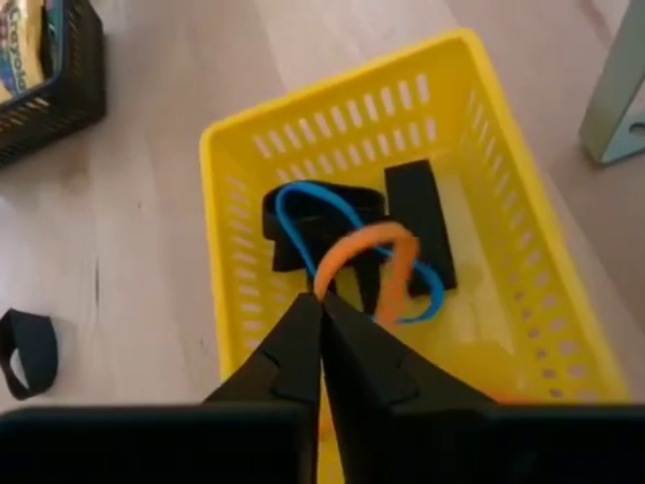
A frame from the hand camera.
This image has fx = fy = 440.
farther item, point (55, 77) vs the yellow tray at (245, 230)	point (55, 77)
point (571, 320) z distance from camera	13 cm
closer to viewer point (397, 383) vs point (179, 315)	point (397, 383)
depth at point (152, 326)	23 cm
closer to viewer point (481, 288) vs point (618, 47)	point (618, 47)
